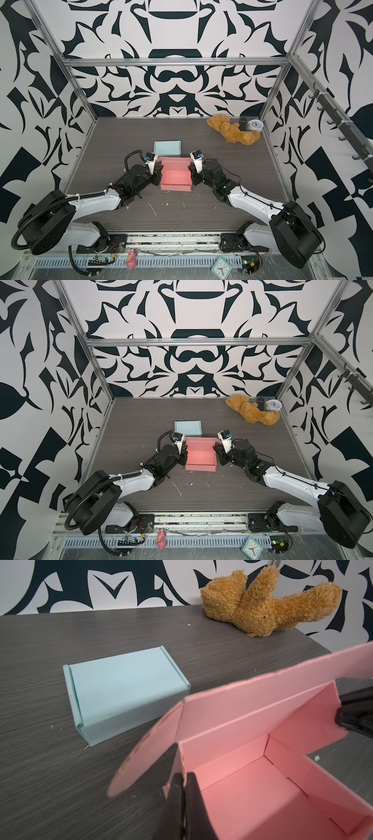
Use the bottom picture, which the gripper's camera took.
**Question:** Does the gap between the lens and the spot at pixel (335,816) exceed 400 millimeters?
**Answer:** No.

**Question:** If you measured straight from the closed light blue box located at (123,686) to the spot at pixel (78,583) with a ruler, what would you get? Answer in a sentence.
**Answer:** The actual distance between the closed light blue box located at (123,686) and the spot at pixel (78,583) is close to 338 millimeters.

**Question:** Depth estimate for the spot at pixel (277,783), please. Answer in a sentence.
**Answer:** Looking through the camera, the spot at pixel (277,783) is about 209 millimeters away.

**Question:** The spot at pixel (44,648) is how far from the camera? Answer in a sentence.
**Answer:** The distance between the lens and the spot at pixel (44,648) is 281 millimeters.

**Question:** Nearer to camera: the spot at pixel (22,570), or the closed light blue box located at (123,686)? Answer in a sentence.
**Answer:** Of the spot at pixel (22,570) and the closed light blue box located at (123,686), the lower depth value goes to the closed light blue box located at (123,686).

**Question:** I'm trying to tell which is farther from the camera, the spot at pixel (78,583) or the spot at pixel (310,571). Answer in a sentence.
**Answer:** Of the two, the spot at pixel (78,583) and the spot at pixel (310,571), the farther is the spot at pixel (310,571).

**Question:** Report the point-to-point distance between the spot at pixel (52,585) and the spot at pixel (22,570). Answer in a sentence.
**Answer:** The spot at pixel (52,585) and the spot at pixel (22,570) sit about 48 millimeters from each other.

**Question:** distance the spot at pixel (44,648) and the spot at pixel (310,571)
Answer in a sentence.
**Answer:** The segment joining the spot at pixel (44,648) and the spot at pixel (310,571) has a length of 796 millimeters.

